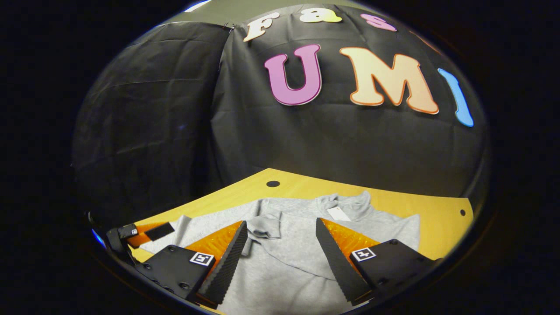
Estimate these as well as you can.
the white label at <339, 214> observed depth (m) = 0.331
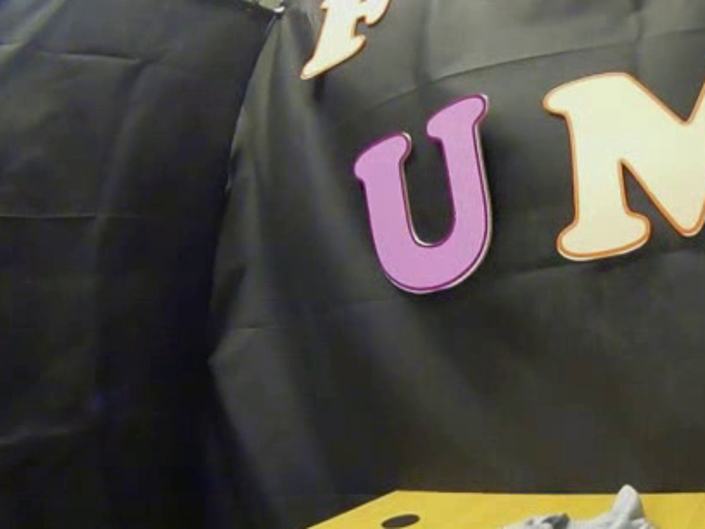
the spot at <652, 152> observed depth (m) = 0.626
